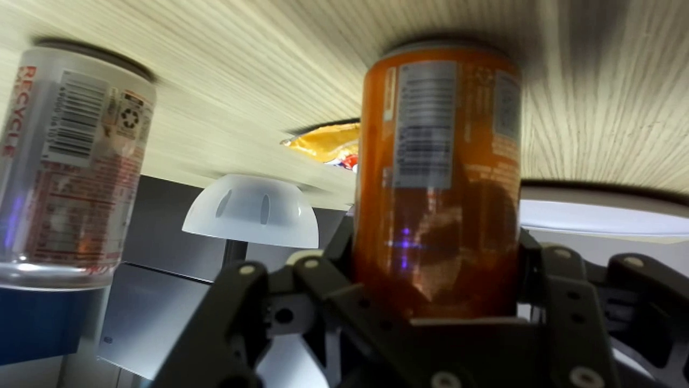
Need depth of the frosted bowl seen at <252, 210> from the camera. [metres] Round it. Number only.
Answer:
0.48
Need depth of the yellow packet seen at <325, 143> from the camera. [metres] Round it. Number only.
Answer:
0.23
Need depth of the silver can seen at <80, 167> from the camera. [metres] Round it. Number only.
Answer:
0.15
